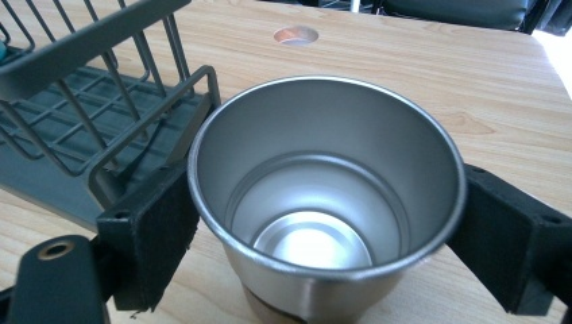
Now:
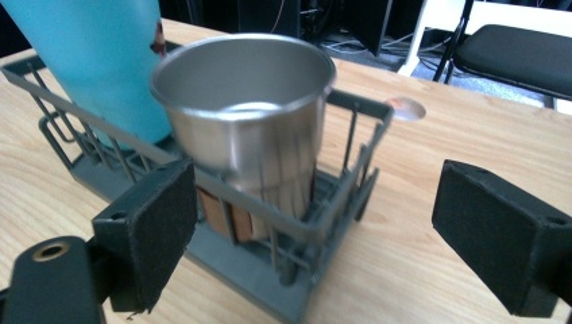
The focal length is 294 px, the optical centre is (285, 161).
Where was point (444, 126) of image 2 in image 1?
[334, 46]
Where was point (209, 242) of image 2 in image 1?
[40, 174]
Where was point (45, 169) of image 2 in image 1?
out of view
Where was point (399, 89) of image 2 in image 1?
[296, 19]
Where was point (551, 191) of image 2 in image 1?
[425, 91]
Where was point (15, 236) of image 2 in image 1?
out of view
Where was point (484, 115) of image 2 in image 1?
[377, 33]
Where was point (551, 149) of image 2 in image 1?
[433, 56]
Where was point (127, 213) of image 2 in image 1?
on the gripper
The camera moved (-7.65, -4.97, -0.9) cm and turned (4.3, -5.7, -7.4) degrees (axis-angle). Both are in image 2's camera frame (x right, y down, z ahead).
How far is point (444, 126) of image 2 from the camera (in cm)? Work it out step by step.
Match in image 1: (334, 46)
Lens distortion: small
With the camera's turn undone = (334, 46) rotated by (-4.3, 5.7, 7.4) degrees = (376, 77)
Disparity in x = 376 - 444 = -68 px
Pixels from centre = 376 - 285 = 91 px
Depth = (focal length * move right - pixels from centre * move ahead) / disparity = (294 * (-7.65) - 91 * (-0.9)) / (-68) = (-2249.1 - (-81.9)) / (-68) = -2167.2 / (-68) = 31.9 cm
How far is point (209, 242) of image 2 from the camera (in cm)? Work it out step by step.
Match in image 1: (40, 174)
Lens distortion: small
With the camera's turn undone = (40, 174) rotated by (-4.3, 5.7, 7.4) degrees = (84, 167)
Disparity in x = 84 - 209 = -125 px
Pixels from centre = 84 - 285 = -201 px
Depth = (focal length * move right - pixels from centre * move ahead) / disparity = (294 * (-7.65) - (-201) * (-0.9)) / (-125) = (-2249.1 - 180.9) / (-125) = -2430 / (-125) = 19.4 cm
